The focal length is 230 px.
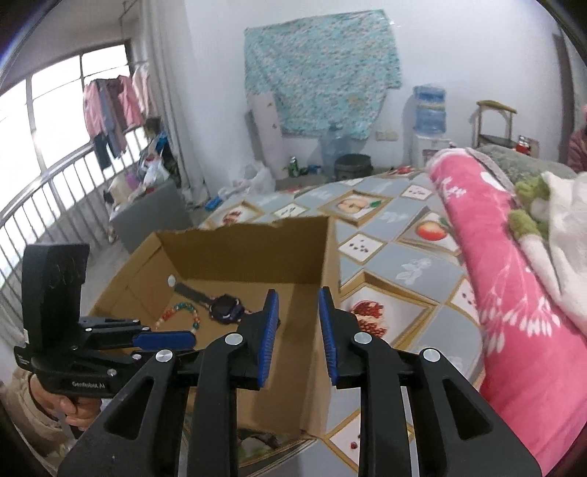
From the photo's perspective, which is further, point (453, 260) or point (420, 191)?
point (420, 191)

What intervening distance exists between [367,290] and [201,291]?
0.860ft

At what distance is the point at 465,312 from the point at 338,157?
66.37 inches

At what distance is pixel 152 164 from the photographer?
1359 mm

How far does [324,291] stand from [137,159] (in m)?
2.809

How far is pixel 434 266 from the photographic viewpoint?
27.5 cm

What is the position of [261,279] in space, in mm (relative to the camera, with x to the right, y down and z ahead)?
(-59, 58, 336)

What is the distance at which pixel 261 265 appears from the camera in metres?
0.317

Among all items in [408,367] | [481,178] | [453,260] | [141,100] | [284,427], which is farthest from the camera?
[141,100]

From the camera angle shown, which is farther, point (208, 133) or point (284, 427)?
point (208, 133)

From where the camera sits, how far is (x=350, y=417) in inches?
6.54

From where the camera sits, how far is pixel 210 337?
27.0 cm

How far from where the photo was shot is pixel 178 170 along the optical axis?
1592 mm

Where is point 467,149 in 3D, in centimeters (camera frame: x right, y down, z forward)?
(51.7, -28.1, 50.9)

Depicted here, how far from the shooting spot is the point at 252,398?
7.77 inches

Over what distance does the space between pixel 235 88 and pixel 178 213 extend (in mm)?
1179

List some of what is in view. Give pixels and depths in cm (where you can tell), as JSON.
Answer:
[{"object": "table", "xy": [400, 268], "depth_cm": 30.0}, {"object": "pink blanket", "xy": [514, 279]}]

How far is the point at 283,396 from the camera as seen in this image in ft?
0.645
